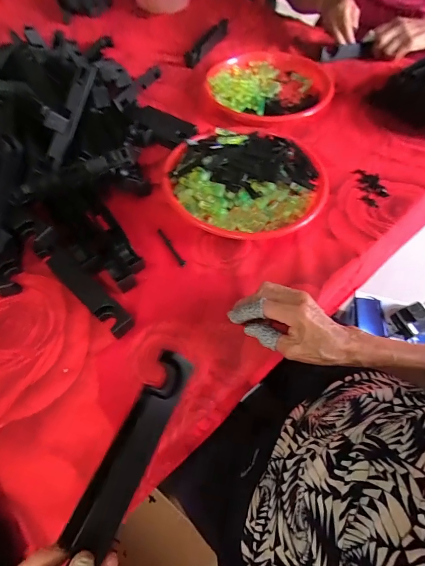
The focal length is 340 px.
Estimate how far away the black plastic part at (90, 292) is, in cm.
44.1
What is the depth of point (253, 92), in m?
0.659
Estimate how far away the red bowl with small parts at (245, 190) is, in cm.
52.2
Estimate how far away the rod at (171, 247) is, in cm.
48.2
